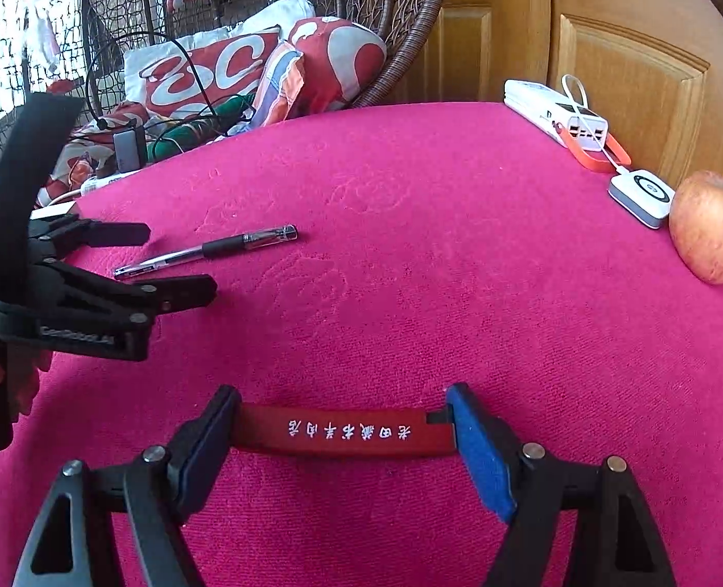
1. Checking: how far is the red bar at (346,431) from my camera right now?
Roughly 10.1 centimeters.
2. Which is closer to where the photo was taken from, the point at (287,60) or the point at (119,410)?
The point at (119,410).
3. How long would a straight line from the red bar at (346,431) to the point at (287,60) be?
Roughly 41.7 centimeters.
